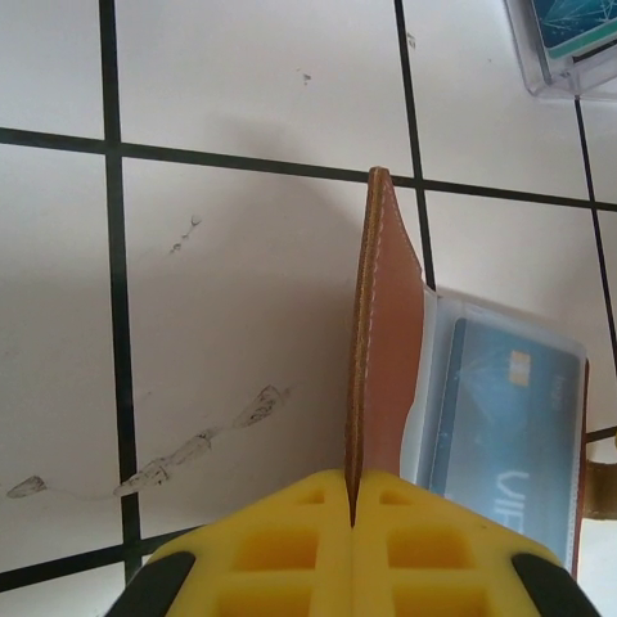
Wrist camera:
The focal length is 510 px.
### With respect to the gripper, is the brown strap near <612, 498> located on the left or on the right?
right

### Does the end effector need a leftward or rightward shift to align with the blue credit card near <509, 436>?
right

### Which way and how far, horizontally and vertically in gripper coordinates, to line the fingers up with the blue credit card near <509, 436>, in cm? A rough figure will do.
right 5 centimetres and down 4 centimetres

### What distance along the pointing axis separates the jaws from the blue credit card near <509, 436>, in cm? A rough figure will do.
roughly 6 centimetres

